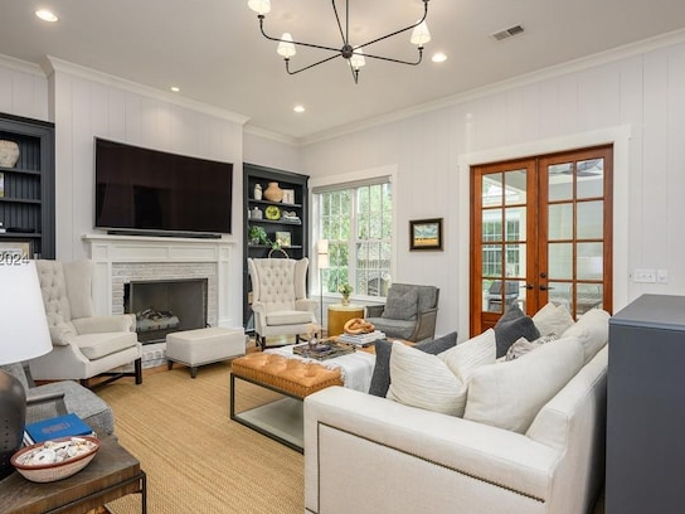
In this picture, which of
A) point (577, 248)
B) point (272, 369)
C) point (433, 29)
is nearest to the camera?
point (272, 369)

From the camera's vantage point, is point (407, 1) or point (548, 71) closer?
point (407, 1)

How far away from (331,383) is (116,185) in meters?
3.30

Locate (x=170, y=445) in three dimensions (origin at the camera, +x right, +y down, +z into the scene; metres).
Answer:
(-1.05, 1.15, 2.45)

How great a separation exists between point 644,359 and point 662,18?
10.5 feet

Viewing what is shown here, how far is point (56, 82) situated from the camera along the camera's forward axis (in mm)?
3904

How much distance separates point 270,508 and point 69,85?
4.28m

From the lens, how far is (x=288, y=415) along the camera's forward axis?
2.90 metres

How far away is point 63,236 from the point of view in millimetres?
3941

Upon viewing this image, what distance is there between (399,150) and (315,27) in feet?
7.50

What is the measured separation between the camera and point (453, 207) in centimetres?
480

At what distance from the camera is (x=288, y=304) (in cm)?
534

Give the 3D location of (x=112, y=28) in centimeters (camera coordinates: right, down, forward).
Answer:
(-189, -187, 331)

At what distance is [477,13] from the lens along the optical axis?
10.3ft

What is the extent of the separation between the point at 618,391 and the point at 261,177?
515cm

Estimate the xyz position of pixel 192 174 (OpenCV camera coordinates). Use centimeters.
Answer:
(-182, -99, 487)

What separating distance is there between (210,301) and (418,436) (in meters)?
4.19

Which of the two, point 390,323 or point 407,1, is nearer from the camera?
point 407,1

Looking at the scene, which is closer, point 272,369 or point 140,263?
point 272,369

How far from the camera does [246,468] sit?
7.21ft

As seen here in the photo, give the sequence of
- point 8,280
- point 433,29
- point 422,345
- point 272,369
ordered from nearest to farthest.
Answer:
point 8,280 < point 422,345 < point 272,369 < point 433,29

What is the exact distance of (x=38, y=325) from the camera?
1.16m

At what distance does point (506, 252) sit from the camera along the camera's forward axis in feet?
14.7
